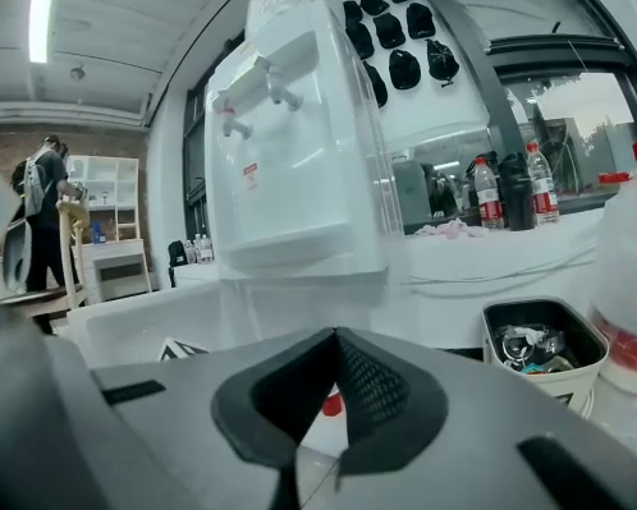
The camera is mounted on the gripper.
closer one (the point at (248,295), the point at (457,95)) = The point at (248,295).
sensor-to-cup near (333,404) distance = 36.3 centimetres.
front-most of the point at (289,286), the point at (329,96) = The point at (329,96).
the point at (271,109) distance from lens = 26.7 centimetres.
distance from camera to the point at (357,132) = 18.0 centimetres.
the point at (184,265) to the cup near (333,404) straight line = 187.4 centimetres.
